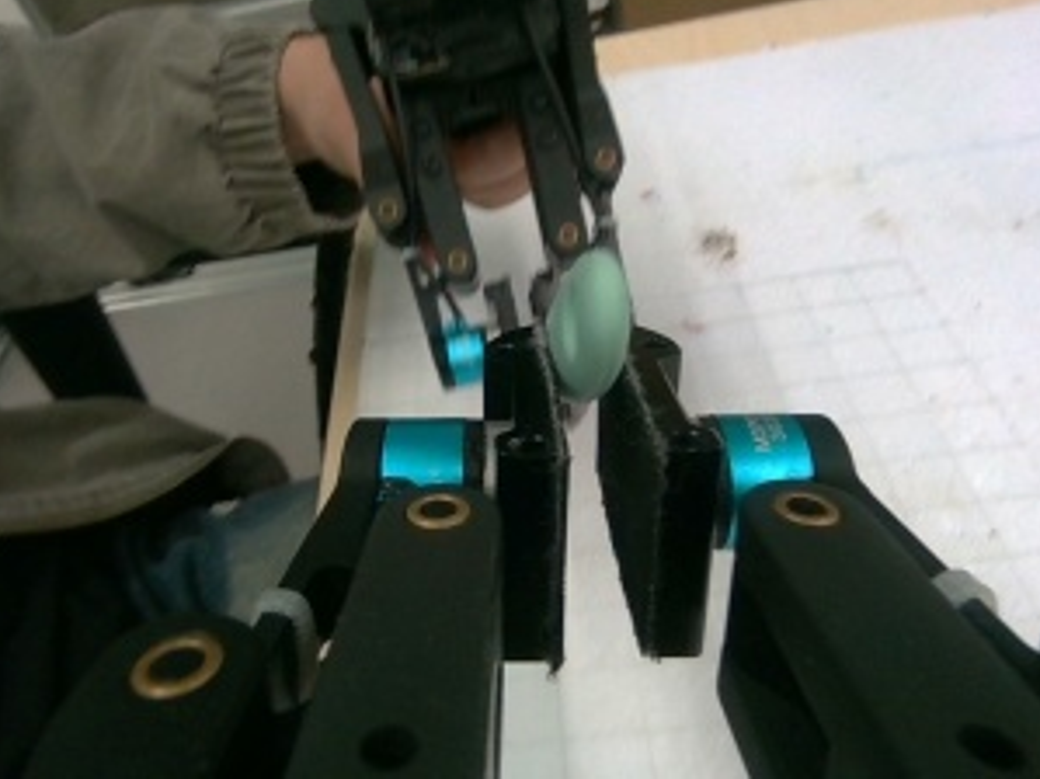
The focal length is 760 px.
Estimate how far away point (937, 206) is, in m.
0.34
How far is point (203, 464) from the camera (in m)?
0.43
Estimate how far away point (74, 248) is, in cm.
33.3
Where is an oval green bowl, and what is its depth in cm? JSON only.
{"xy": [589, 332], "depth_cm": 9.4}
